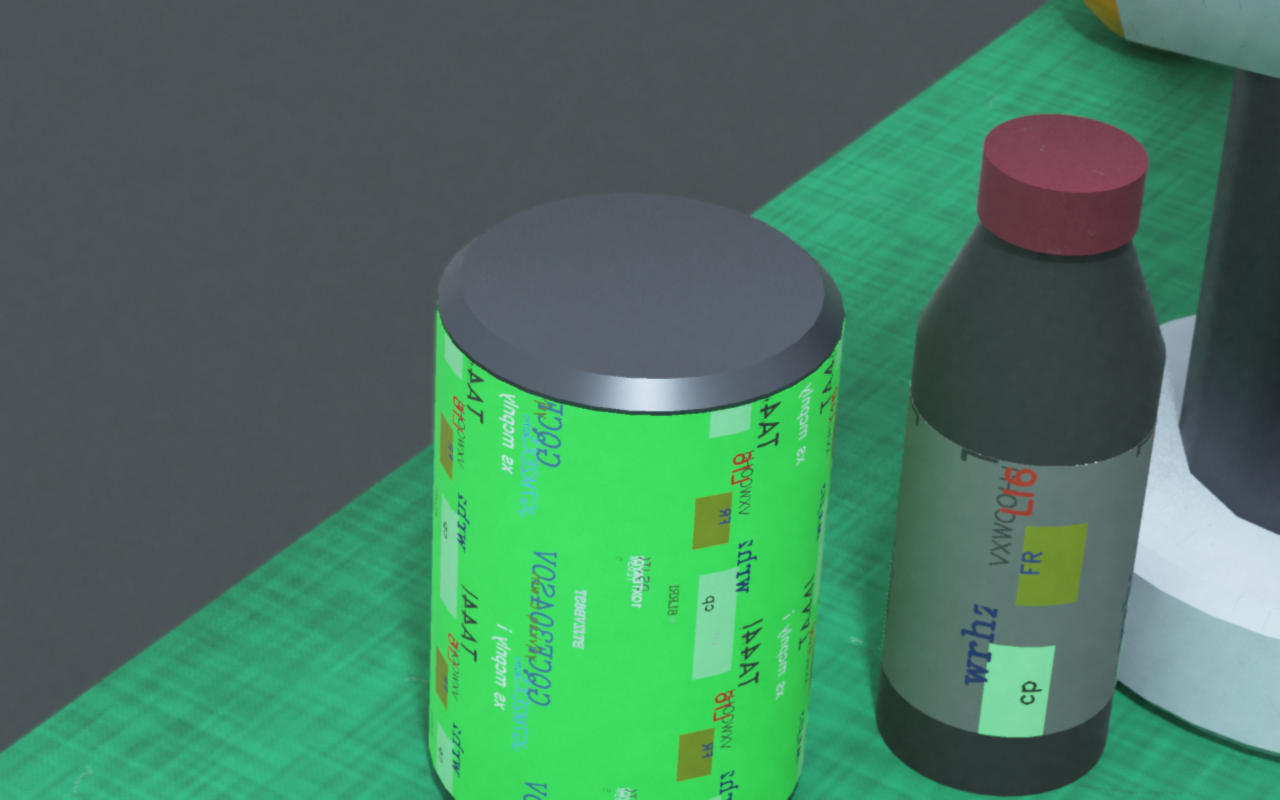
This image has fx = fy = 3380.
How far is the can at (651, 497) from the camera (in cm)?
61.9
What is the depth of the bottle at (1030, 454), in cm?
63.2
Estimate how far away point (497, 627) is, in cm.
61.7
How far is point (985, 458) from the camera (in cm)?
62.6
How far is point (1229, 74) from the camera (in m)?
0.938
